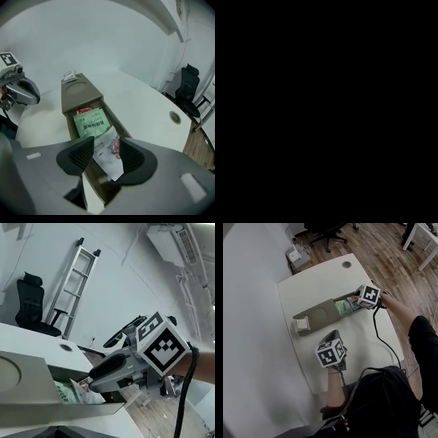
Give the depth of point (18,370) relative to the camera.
0.5 ft.
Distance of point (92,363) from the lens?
8.7 ft.
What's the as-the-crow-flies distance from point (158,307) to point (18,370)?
14.4 ft.
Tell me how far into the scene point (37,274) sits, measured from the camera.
5.9 ft.
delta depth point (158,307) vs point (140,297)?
2.2 ft.
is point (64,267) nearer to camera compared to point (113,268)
Yes.
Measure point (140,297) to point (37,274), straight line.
8.2 ft.
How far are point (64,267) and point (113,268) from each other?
3.4 ft.
